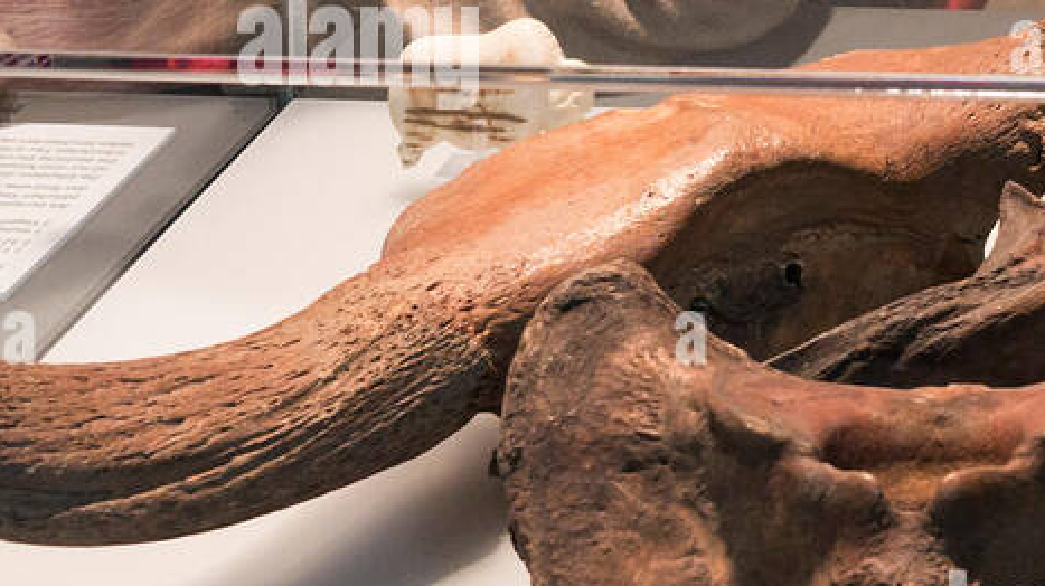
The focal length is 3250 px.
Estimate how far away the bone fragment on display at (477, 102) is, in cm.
109.2
